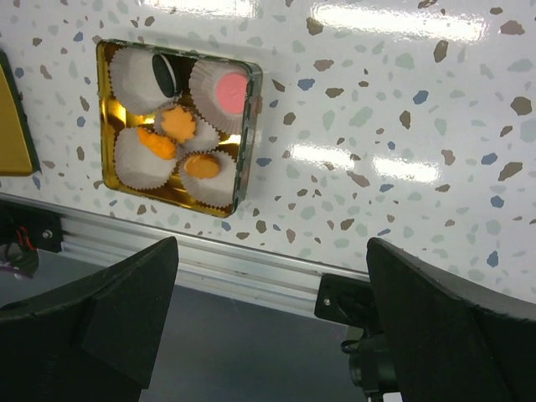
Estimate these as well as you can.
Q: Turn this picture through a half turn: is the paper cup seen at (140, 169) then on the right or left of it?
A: right
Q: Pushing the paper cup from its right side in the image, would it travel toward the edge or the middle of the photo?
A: the edge
